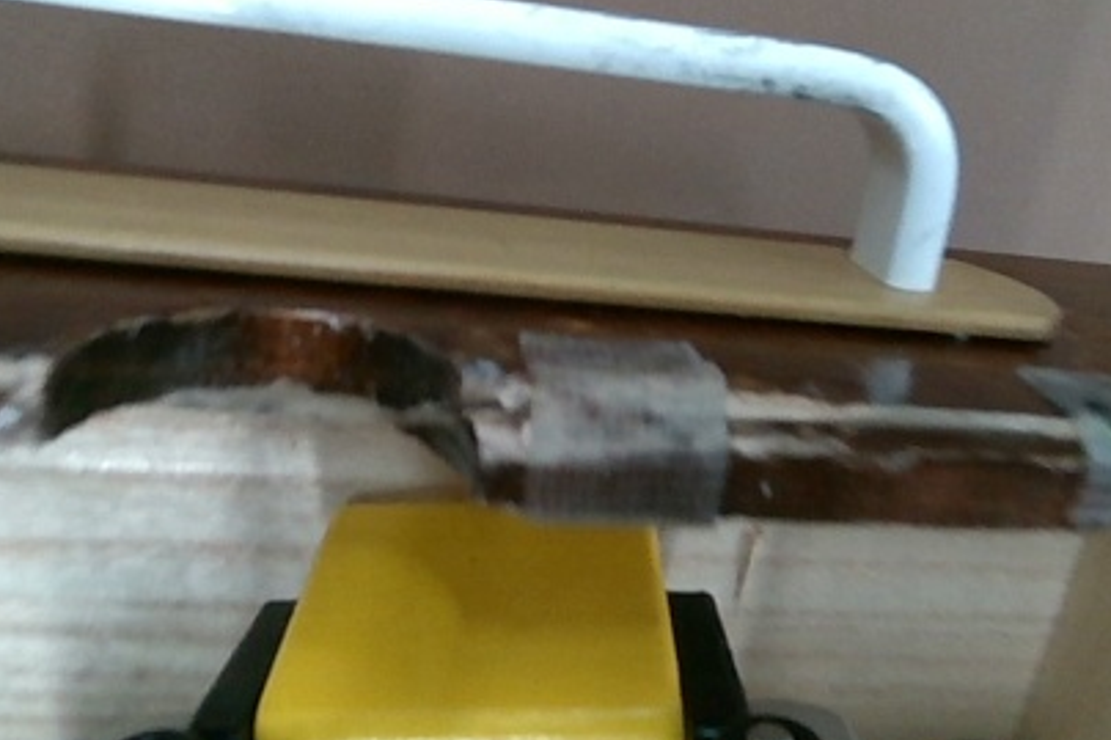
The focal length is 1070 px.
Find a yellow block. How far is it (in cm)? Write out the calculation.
Position in the image: (474, 719)
Opposite edges: (259, 708), (680, 708)
Apparent size = 680 - 259 = 421 px
Physical size ≈ 4.7 cm
Depth = focal length · physical size / apparent size = 1070 · 4.7 / 421 = 11.9 cm
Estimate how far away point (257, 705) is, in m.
0.125
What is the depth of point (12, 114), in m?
0.258
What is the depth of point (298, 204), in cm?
13.6
